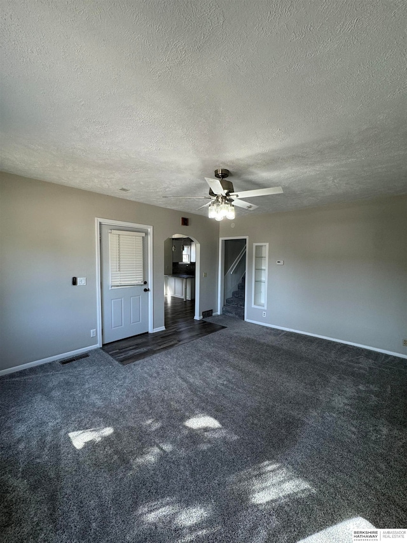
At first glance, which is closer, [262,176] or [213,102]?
[213,102]

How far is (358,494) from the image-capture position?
156 centimetres

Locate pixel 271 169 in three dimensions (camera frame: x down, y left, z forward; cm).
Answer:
(-122, -82, 264)

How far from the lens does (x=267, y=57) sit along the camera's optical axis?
3.86 ft

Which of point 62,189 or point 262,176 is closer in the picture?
point 262,176

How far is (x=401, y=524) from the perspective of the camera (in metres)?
1.38

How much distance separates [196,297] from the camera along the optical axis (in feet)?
19.4

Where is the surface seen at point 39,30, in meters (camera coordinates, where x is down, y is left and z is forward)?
(-1.15, 0.78, 1.06)

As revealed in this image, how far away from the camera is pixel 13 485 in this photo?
161 centimetres

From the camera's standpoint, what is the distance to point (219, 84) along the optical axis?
4.46 feet

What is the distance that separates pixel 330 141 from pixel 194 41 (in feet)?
4.84

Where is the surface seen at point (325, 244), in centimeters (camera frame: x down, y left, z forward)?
(-55, -249, 452)

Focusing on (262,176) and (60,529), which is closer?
(60,529)

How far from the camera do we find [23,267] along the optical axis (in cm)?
312

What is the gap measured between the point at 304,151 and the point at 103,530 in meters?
3.31

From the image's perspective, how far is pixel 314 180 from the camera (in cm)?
303

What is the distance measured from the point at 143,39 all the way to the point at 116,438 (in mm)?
2902

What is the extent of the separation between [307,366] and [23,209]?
4760 mm

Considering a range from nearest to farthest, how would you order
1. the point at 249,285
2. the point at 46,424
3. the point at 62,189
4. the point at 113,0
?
the point at 113,0 < the point at 46,424 < the point at 62,189 < the point at 249,285

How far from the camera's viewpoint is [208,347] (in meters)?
4.12

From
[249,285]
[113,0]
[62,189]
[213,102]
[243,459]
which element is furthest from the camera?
[249,285]

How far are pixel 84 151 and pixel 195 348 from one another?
3.37 m

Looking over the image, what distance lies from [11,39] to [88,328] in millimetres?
3636
